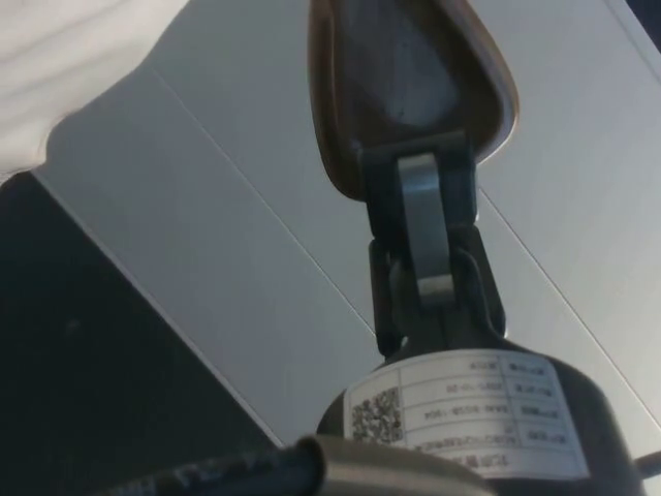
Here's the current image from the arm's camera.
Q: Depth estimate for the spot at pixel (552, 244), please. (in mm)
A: 1435
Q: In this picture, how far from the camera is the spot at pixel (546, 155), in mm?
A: 1367
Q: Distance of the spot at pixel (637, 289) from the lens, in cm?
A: 145.2
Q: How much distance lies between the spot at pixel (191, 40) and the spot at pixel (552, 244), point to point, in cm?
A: 91.8
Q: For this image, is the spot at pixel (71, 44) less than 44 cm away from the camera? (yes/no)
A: No
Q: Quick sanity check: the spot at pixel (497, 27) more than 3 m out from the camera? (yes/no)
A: No
